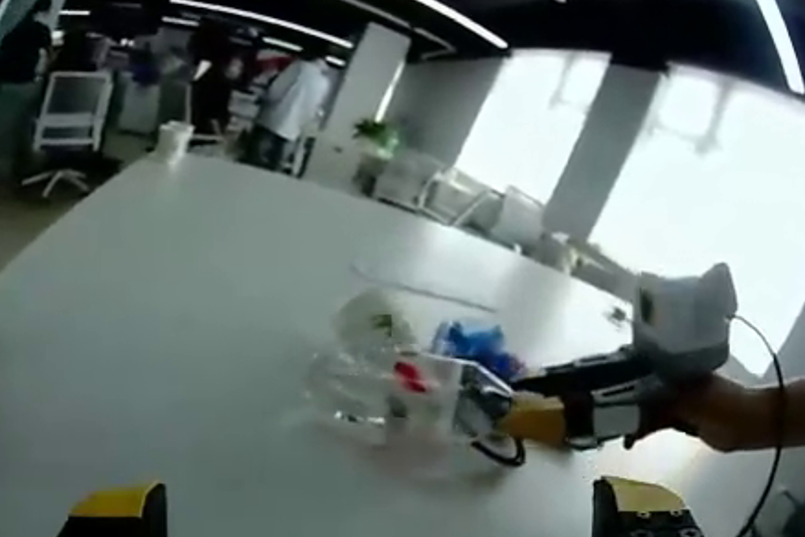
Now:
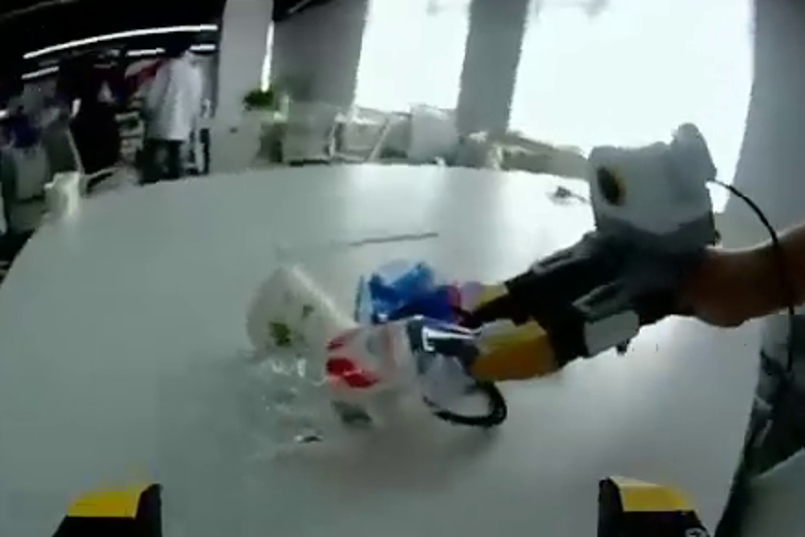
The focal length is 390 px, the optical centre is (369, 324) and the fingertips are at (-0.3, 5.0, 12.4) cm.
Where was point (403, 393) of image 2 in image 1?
[442, 416]
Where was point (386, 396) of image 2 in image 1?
[432, 410]
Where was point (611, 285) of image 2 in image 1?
[625, 386]
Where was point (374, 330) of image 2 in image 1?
[440, 359]
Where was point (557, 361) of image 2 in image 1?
[568, 432]
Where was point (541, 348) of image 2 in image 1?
[557, 418]
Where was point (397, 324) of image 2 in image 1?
[458, 362]
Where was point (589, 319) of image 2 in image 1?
[598, 404]
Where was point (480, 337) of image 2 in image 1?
[513, 398]
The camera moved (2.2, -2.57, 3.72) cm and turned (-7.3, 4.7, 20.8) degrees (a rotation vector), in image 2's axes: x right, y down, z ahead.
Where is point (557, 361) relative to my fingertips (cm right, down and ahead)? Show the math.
In image 1: (568, 432)
Lens distortion: significant, but it mostly cancels in the depth
Without the rotation = (568, 432) rotated by (7.3, -4.7, -20.8) degrees = (542, 311)
Parallax in y = 311 - 361 = -50 px
Pixels from centre = 311 - 324 = -13 px
Depth = (focal length × move down - pixels from centre × move ahead) / parallax = (390 × (-2.57) - (-13) × 3.72) / (-50) = (-1002.3 - (-48.36)) / (-50) = -953.94 / (-50) = 19.1 cm
Right of the camera ≈ 10.1 cm
Down from the camera ≈ 2.0 cm
From the fingertips = (right, down, depth) - fingertips = (10.1, 2.0, 19.1) - (-0.3, 5.0, 12.4) = (10.4, -3.0, 6.7) cm
If I closed now, would that point be between the fingertips? no
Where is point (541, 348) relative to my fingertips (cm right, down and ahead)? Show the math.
In image 1: (557, 418)
Lens distortion: significant, but it mostly cancels in the depth
Without the rotation = (557, 418) rotated by (7.3, -4.7, -20.8) degrees = (529, 302)
Parallax in y = 302 - 348 = -46 px
Pixels from centre = 302 - 324 = -22 px
Depth = (focal length × move down - pixels from centre × move ahead) / parallax = (390 × (-2.57) - (-22) × 3.72) / (-46) = (-1002.3 - (-81.84)) / (-46) = -920.46 / (-46) = 20.0 cm
Right of the camera ≈ 9.5 cm
Down from the camera ≈ 1.3 cm
From the fingertips = (right, down, depth) - fingertips = (9.5, 1.3, 20.0) - (-0.3, 5.0, 12.4) = (9.8, -3.7, 7.6) cm
If I closed now, would that point be between the fingertips? no
